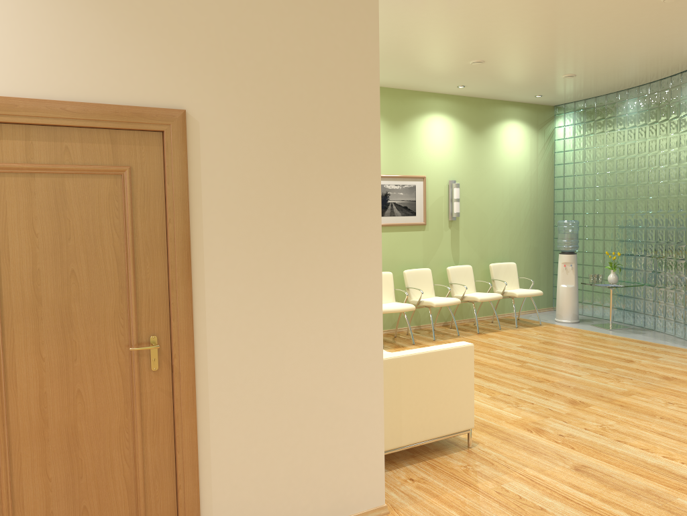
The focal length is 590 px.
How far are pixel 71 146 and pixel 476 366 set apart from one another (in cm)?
499

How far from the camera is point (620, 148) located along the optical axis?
859cm

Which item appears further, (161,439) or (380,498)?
(380,498)

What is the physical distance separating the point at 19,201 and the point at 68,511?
4.24 ft

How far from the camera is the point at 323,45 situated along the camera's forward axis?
2947 mm

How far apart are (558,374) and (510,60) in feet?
11.4

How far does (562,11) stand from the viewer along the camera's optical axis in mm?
5083

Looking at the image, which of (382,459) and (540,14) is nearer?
(382,459)

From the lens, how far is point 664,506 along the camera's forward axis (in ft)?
10.9

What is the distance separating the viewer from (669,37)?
5.94m

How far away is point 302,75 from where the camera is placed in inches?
114

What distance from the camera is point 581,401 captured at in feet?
16.9

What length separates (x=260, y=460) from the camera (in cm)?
290

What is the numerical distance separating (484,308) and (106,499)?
7327 mm

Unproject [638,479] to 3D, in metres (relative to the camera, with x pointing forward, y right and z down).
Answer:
(3.65, 1.81, 1.36)

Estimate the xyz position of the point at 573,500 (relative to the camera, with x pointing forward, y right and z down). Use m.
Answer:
(3.40, 1.32, 1.38)

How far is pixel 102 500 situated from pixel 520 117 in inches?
331

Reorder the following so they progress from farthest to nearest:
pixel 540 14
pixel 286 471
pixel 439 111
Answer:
pixel 439 111 → pixel 540 14 → pixel 286 471

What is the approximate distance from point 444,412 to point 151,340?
2.19 metres

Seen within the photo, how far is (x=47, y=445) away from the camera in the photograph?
95.5 inches

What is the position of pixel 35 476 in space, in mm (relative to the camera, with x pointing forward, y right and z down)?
(2410, -1246, 885)

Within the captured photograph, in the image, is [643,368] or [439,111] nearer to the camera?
[643,368]

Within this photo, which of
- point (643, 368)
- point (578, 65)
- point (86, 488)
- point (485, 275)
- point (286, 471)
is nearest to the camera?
point (86, 488)
